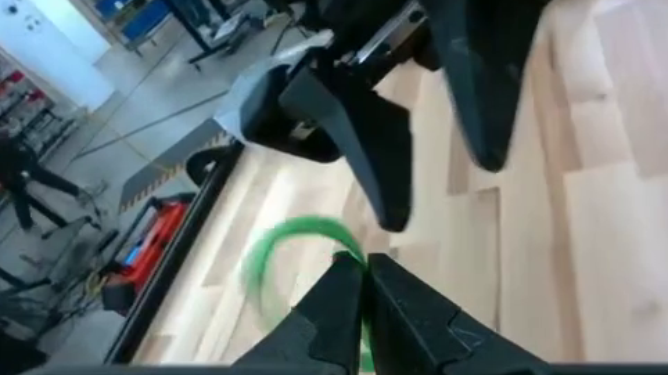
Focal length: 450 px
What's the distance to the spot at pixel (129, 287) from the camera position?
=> 152.9 cm
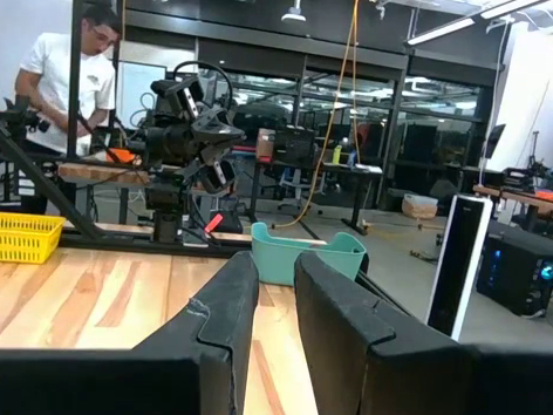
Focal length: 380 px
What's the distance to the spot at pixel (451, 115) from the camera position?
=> 484.0 cm
